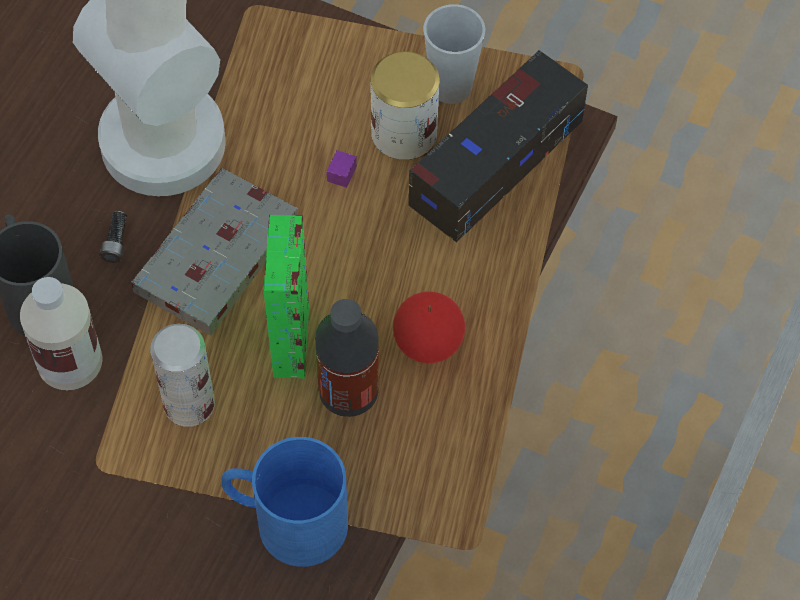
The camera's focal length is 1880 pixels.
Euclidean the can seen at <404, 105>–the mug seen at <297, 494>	0.43 m
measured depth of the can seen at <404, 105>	2.01 m
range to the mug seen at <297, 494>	1.90 m
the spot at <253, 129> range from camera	2.12 m
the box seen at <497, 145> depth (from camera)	2.02 m
